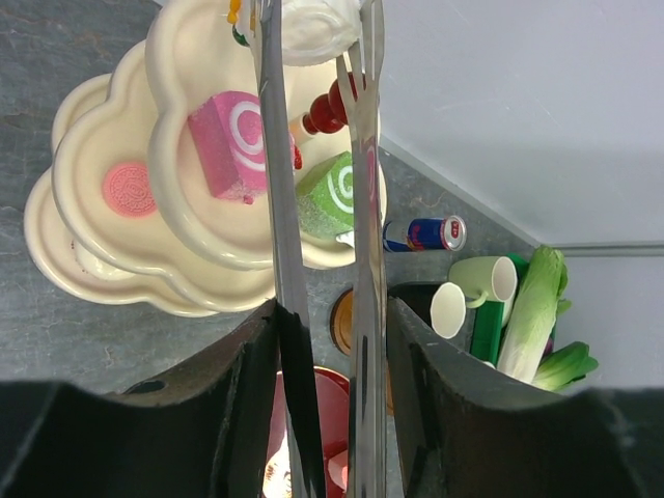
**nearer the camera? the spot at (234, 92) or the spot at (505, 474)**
The spot at (505, 474)

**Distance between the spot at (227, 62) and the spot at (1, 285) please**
31.3 cm

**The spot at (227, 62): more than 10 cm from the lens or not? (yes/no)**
Yes

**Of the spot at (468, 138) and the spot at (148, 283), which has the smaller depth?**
The spot at (148, 283)

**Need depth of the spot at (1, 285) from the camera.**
37.3 cm

